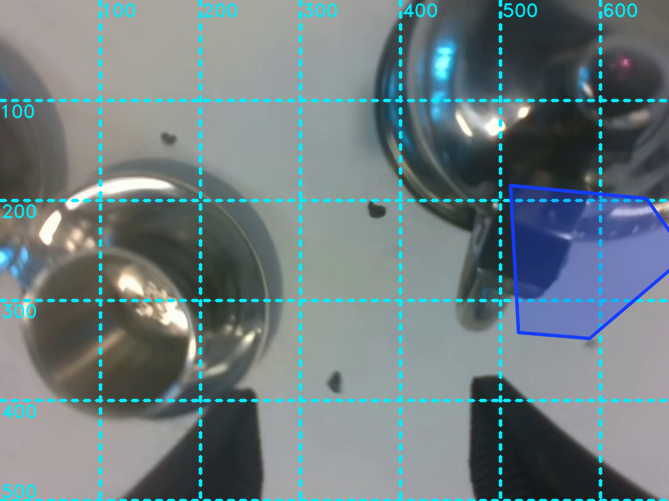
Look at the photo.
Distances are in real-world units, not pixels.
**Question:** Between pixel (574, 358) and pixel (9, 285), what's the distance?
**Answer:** 8.8 inches

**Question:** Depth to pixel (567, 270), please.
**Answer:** 9.6 inches

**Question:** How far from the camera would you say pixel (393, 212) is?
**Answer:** 9.5 inches

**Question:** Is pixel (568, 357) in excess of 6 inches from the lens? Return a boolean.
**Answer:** true

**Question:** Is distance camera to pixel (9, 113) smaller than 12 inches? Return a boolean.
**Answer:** true

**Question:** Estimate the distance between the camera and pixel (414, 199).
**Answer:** 9.5 inches

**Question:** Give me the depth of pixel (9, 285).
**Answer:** 10.0 inches

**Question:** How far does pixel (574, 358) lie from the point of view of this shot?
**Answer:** 9.8 inches

